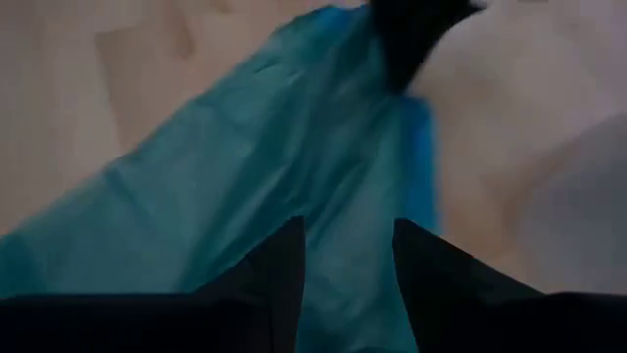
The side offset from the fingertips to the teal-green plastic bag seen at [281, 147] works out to 5 cm to the left.
